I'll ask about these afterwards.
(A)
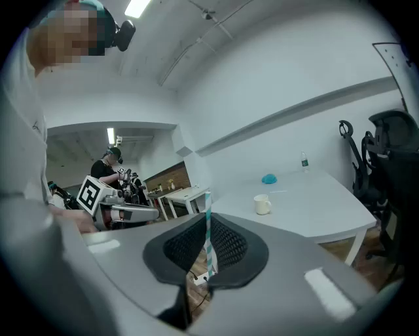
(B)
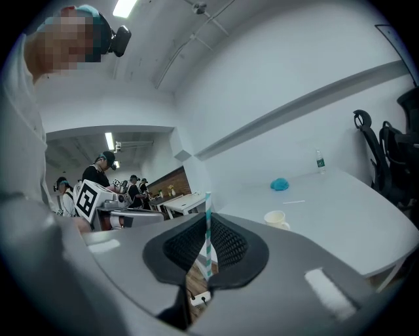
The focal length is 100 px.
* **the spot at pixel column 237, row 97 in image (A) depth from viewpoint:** 122 cm
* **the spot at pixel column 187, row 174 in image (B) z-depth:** 201 cm
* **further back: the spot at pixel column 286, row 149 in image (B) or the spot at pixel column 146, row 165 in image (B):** the spot at pixel column 146, row 165 in image (B)
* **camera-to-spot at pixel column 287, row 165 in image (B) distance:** 97 cm
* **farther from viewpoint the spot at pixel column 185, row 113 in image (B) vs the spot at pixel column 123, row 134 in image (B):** the spot at pixel column 123, row 134 in image (B)
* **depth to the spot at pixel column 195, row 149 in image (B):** 176 cm
